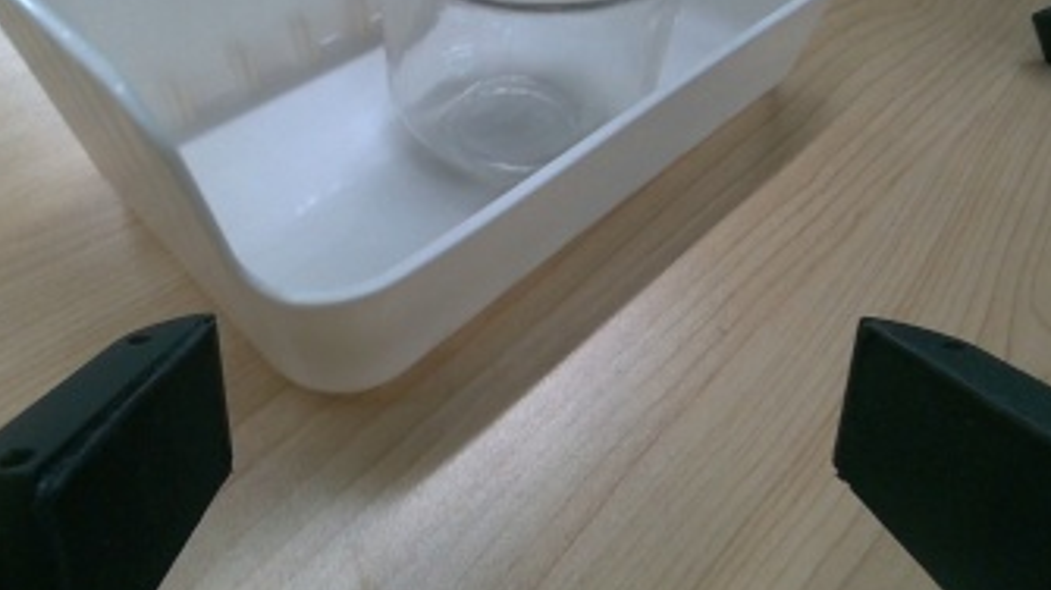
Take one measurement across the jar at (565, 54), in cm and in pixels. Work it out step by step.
Actual size ~ 7.3 cm
Opposite edges: (387, 54), (663, 54)
Size in the image = 663 - 387 = 276 px
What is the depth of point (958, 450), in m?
0.074
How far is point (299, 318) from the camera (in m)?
0.125
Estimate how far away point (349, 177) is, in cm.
21.3
